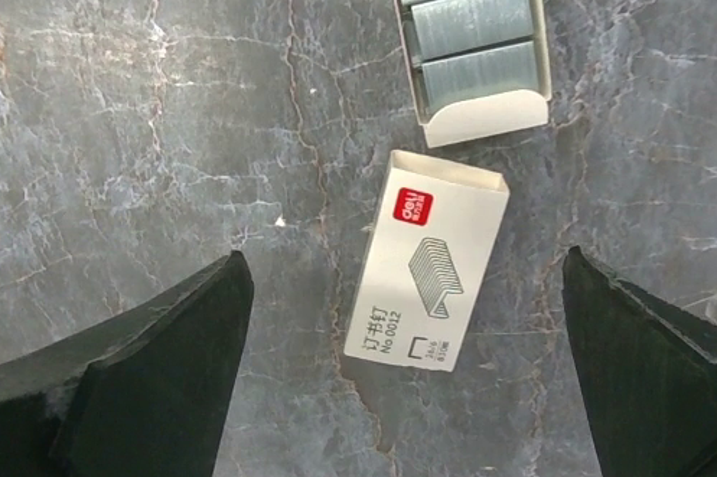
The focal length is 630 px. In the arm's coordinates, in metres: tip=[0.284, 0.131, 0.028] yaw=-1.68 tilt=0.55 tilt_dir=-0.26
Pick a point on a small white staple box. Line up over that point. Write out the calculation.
Small white staple box: pixel (446, 196)
Spot straight below the gripper: (402, 255)
Gap right in the image ≈ 0.010 m
Gap up in the image ≈ 0.015 m
Image right, in the arm's axes = (cos(yaw), sin(yaw)) = (cos(-1.68), sin(-1.68)) = (-0.109, -0.994)
Image up, in the arm's axes = (-sin(yaw), cos(yaw)) = (0.994, -0.109)
Move = gap right · image right + gap up · image up = 0.010 · (-0.109, -0.994) + 0.015 · (0.994, -0.109) = (0.014, -0.012) m
Goal = tip + move = (0.284, 0.131) + (0.014, -0.012) = (0.298, 0.119) m
Distance to move = √(0.014² + (-0.012)²) = 0.018 m
Lined up before the move (within 0.02 m)? 0.018 < 0.02, so yes
